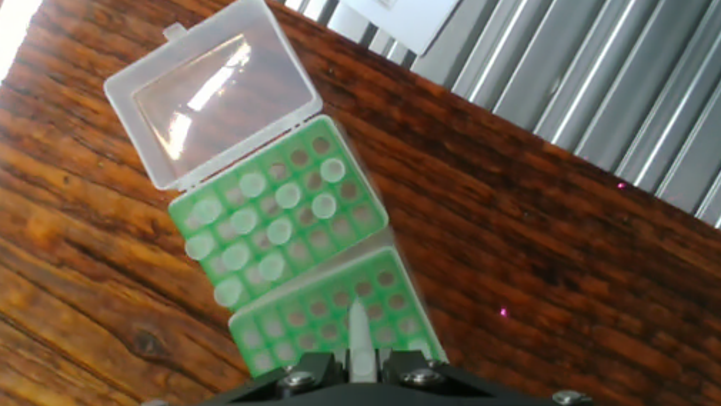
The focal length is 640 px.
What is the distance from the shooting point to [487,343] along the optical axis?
57.5 cm

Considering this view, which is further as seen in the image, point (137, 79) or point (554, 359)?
point (554, 359)

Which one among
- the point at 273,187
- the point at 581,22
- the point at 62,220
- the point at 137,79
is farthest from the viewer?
the point at 62,220

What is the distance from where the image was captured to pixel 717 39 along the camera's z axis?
0.535m

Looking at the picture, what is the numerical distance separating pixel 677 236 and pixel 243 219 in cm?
37.7

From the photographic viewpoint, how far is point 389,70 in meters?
0.547

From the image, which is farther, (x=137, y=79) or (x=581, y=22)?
(x=581, y=22)

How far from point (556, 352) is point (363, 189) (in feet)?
0.875

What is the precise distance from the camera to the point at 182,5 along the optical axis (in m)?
0.545

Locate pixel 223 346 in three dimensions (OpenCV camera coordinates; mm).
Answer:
(-122, 128, 584)

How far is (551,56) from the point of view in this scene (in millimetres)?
541

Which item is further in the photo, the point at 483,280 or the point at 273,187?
the point at 483,280

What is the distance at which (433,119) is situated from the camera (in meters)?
0.551

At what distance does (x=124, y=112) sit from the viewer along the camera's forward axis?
0.453 m

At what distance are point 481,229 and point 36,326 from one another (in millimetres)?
405

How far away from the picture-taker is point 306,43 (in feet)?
1.791

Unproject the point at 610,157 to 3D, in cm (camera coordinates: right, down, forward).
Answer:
(21.5, -3.9, 55.1)

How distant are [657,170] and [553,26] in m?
0.153

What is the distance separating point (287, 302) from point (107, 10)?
304mm

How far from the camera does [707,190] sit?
0.553 metres

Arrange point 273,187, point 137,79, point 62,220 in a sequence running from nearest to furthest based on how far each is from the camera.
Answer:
point 273,187 < point 137,79 < point 62,220

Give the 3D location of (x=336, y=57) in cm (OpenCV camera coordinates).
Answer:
(-2.1, -12.4, 54.7)

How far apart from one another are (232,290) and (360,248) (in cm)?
9.5
